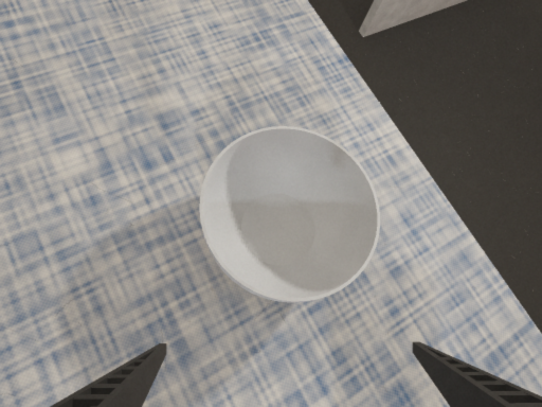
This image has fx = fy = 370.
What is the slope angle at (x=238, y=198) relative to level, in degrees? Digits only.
37

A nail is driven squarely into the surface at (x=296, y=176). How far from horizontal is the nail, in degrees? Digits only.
47

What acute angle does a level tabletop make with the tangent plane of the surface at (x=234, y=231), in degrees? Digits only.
34

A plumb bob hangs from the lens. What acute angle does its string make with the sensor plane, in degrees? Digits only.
68

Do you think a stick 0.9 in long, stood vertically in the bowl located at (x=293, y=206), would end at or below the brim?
yes

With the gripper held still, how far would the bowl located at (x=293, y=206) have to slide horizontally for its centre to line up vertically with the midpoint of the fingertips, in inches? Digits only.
3.2

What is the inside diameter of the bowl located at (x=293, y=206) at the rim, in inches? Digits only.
4.4

